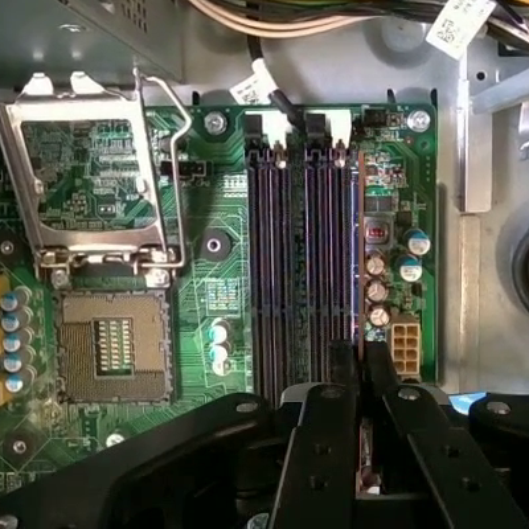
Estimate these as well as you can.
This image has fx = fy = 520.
the open processor socket near column 111, row 345 est. width: 4.0 cm
measured distance the metal bracket near column 474, row 132 to the ram near column 357, row 266: 6.6 cm
